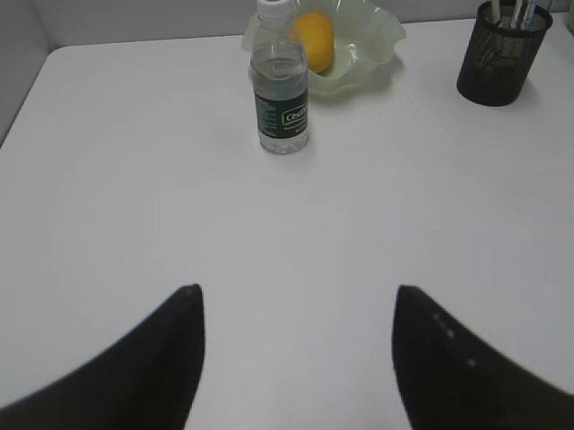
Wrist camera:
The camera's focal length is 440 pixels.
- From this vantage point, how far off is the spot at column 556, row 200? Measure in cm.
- around 45.4 cm
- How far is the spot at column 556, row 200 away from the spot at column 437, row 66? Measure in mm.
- around 262 mm
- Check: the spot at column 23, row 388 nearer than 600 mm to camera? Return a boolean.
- true
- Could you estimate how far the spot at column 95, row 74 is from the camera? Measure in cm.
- around 63.1 cm
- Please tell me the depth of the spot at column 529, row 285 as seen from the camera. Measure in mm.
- around 388 mm
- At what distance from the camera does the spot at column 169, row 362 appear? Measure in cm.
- around 9.3 cm
